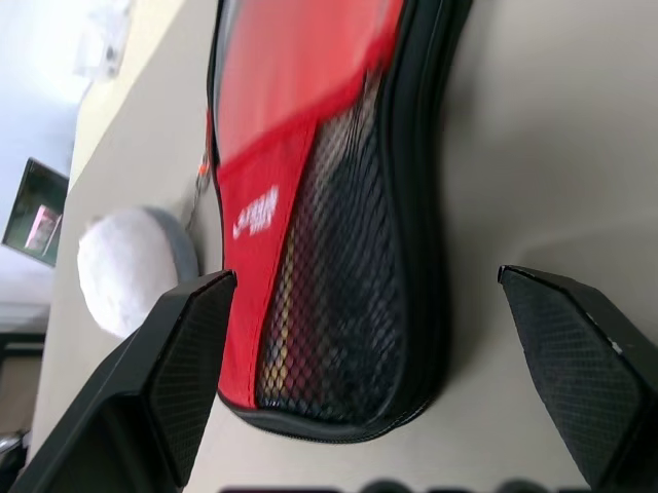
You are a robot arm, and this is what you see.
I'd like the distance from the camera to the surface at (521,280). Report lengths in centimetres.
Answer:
It's about 9.2 cm away.
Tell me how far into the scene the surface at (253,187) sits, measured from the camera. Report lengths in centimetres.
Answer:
Its depth is about 16.9 cm.
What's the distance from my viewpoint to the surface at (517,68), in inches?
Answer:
It's roughly 4.4 in from the lens.
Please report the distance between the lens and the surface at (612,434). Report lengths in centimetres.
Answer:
Roughly 6.5 cm.
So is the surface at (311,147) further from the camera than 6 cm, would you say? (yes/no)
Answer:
Yes.
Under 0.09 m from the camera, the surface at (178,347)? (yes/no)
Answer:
Yes.
